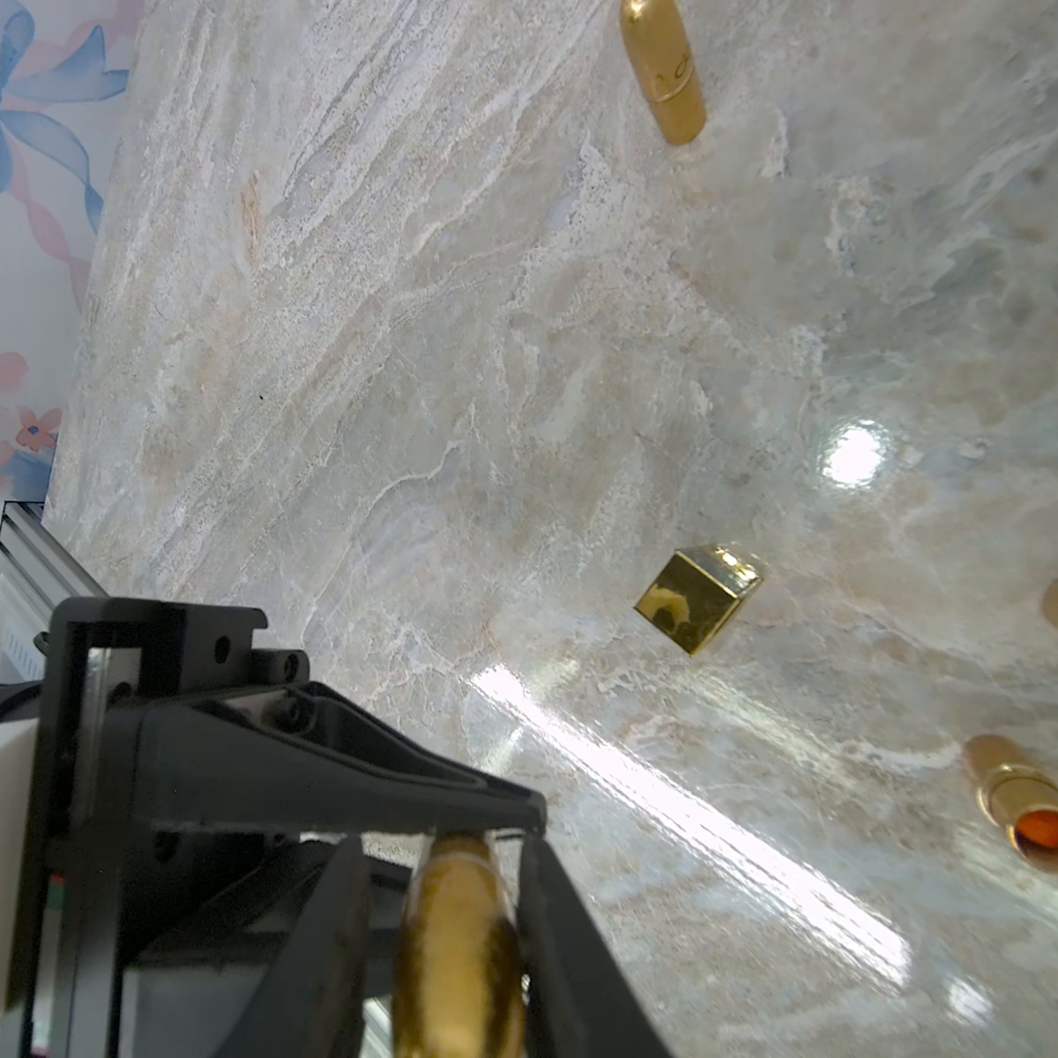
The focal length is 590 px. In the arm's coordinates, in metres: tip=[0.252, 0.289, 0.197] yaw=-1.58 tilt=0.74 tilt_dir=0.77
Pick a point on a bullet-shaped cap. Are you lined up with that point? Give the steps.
Bullet-shaped cap: at (458, 944)
Spot straight below the gripper: (689, 674)
Offset right in the picture ≈ 0.013 m (measured in the arm's xy plane; from this camera angle, the point appears left of the landing spot)
Offset up in the picture ≈ 0.003 m
Picture right, in the arm's axes = (cos(yaw), sin(yaw)) = (cos(-1.58), sin(-1.58)) = (-0.009, -1.000)
Picture up, in the arm's axes = (-sin(yaw), cos(yaw)) = (1.000, -0.009)
Move = offset right × picture right + offset up × picture up = 0.013 × (-0.009, -1.000) + 0.003 × (1.000, -0.009) = (0.003, -0.013) m
Target = tip + move = (0.252, 0.289) + (0.003, -0.013) = (0.255, 0.276) m
Distance to move = √(0.003² + (-0.013)²) = 0.013 m
Lined up (within 0.02 m)? 0.013 < 0.02, so yes
